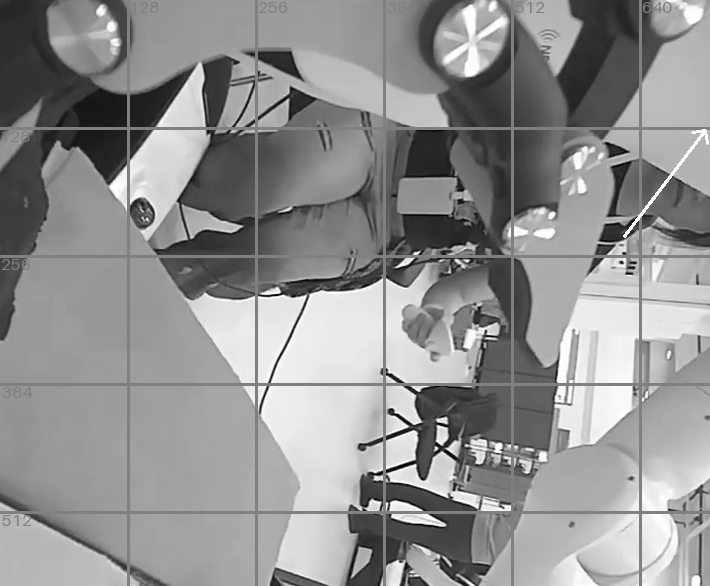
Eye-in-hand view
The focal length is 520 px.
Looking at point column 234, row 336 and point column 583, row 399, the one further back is point column 583, row 399.
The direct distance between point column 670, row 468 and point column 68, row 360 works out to 0.51 metres.
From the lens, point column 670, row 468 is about 0.48 metres away.
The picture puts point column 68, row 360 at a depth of 0.17 metres.
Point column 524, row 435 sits 5.86 metres from the camera.
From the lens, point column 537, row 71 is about 0.08 metres away.
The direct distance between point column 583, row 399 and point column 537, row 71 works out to 7.10 metres.
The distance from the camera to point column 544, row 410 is 5.94 metres.
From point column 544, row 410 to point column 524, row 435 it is 0.34 metres.
